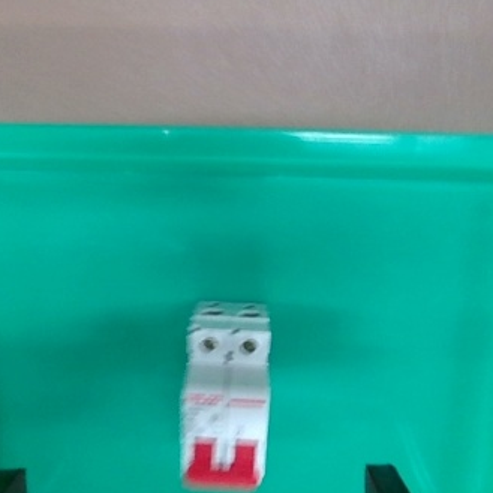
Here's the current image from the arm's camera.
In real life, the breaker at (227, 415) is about 9cm long.
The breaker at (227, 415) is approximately 4cm in width.
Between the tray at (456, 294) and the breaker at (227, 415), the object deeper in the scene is the tray.
